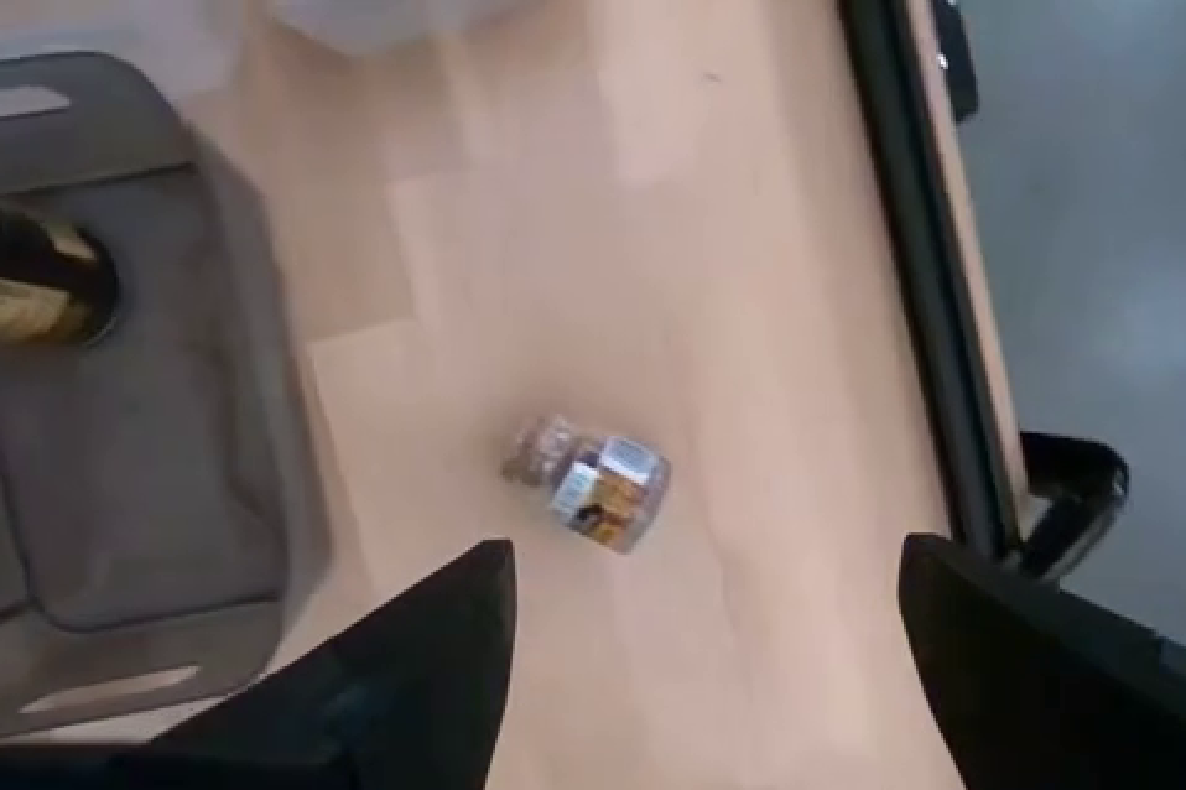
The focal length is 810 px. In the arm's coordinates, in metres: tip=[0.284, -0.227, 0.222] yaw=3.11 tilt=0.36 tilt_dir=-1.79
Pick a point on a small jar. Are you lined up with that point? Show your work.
Small jar: pixel (590, 479)
Spot straight below the gripper: (611, 494)
Offset right in the image ≈ -0.008 m
Offset up in the image ≈ 0.006 m
Image right, in the arm's axes = (cos(yaw), sin(yaw)) = (cos(3.11), sin(3.11)) = (-1.000, 0.032)
Image up, in the arm's axes = (-sin(yaw), cos(yaw)) = (-0.032, -1.000)
Move = offset right × image right + offset up × image up = -0.008 × (-1.000, 0.032) + 0.006 × (-0.032, -1.000) = (0.008, -0.006) m
Goal = tip + move = (0.284, -0.227) + (0.008, -0.006) = (0.292, -0.233) m
Length of the move = √(0.008² + (-0.006)²) = 0.010 m
Lined up (within 0.02 m)? 0.010 < 0.02, so yes
